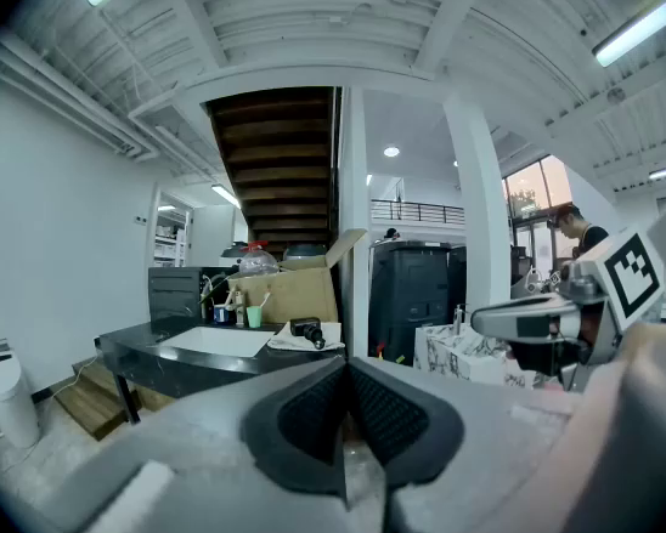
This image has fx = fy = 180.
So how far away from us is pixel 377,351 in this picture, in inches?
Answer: 47.8
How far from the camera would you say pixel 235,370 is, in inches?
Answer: 16.6
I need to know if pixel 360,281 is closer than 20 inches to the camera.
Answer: Nope
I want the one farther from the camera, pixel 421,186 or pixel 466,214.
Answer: pixel 421,186
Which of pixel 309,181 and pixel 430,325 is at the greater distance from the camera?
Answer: pixel 309,181
